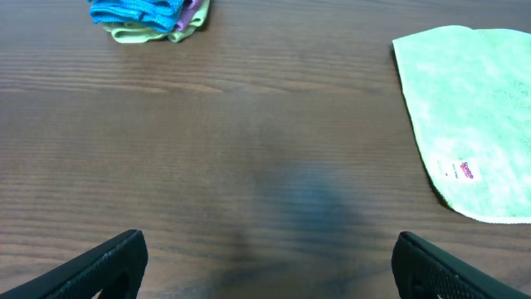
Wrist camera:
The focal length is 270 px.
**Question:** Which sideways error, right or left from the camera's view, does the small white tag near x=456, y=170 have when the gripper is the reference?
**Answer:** right

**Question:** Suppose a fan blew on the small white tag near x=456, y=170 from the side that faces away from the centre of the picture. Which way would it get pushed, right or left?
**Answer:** left

